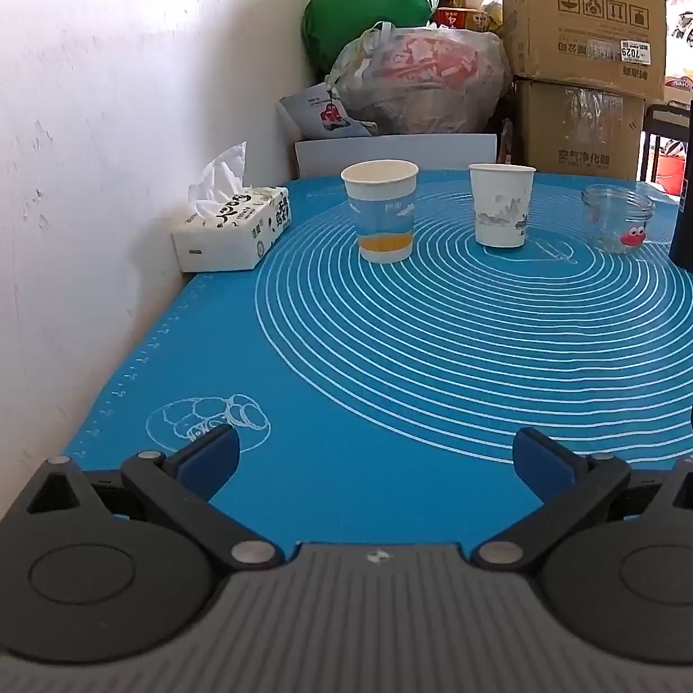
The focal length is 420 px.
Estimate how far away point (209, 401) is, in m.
0.248
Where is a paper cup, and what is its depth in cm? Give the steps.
Pixel: (380, 189)
Endpoints: (350, 211), (414, 211)
Size in pixels = 414 − 350 = 64 px
Real size ≈ 5.7 cm
Distance = focal length × real size ÷ size in pixels = 420 × 5.7 ÷ 64 = 37.4 cm
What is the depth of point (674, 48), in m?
0.598
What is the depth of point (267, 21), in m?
0.563
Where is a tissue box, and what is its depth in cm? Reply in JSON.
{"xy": [230, 242], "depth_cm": 38.3}
